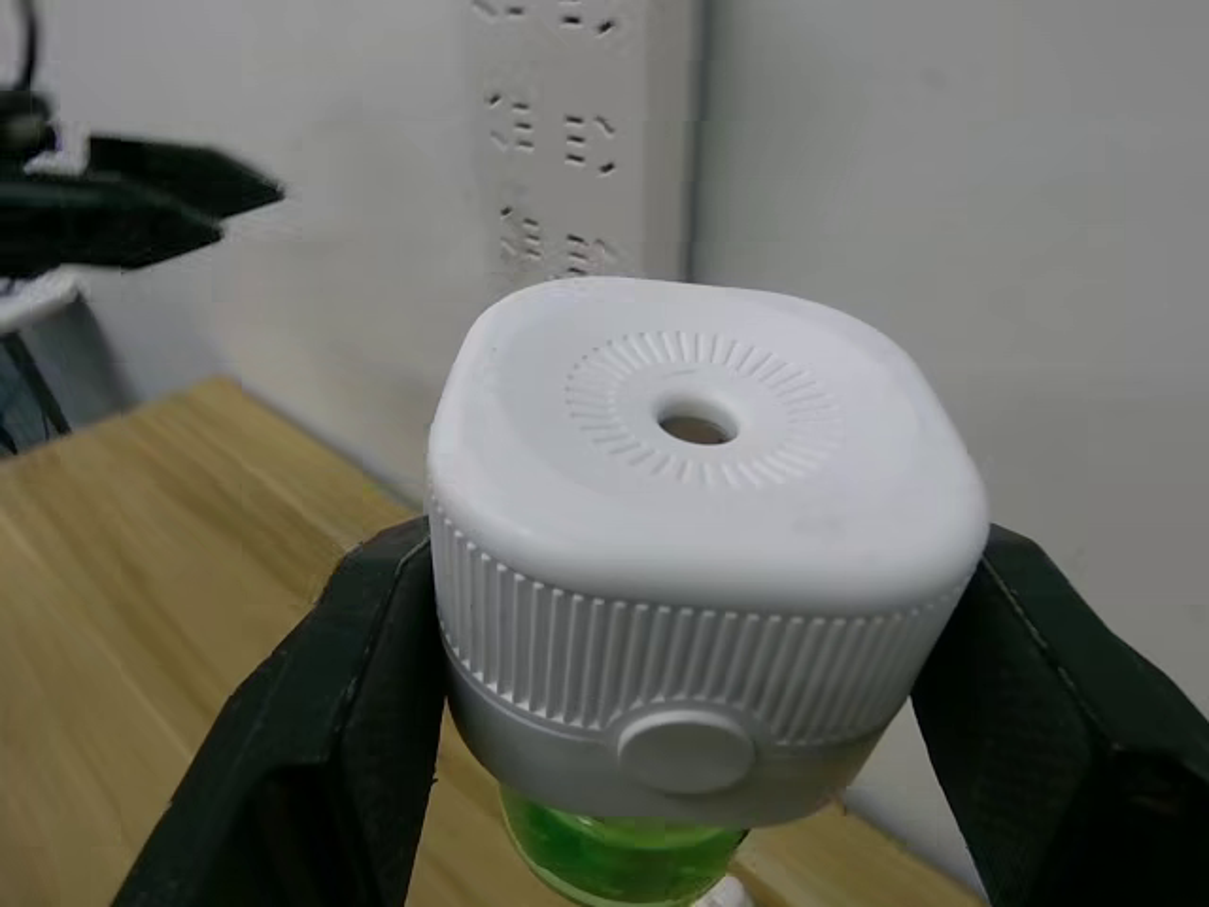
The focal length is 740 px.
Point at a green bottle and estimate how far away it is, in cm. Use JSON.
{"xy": [614, 860], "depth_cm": 9.0}
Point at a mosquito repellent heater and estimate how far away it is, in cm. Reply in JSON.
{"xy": [699, 569], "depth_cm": 6.1}
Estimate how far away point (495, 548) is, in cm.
6.3
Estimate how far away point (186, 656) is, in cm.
43.2
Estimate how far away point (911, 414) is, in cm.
8.1
